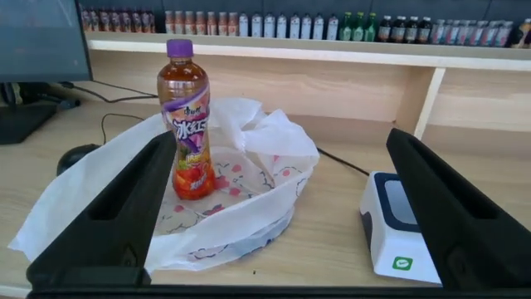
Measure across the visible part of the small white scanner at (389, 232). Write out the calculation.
Real size ~ 12.2 cm
Endpoints: (368, 178), (408, 278)
Apparent size = sqrt((408 - 368)**2 + (278 - 178)**2) = 108 px
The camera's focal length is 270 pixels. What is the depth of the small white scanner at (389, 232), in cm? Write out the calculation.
Distance = focal length * real size / apparent size = 270 * 12.2 / 108 = 30.5 cm
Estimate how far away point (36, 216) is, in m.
0.262
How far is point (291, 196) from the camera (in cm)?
36.7
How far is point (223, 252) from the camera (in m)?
0.303
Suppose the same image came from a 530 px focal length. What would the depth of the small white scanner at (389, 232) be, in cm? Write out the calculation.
Distance = focal length * real size / apparent size = 530 * 12.2 / 108 = 59.9 cm
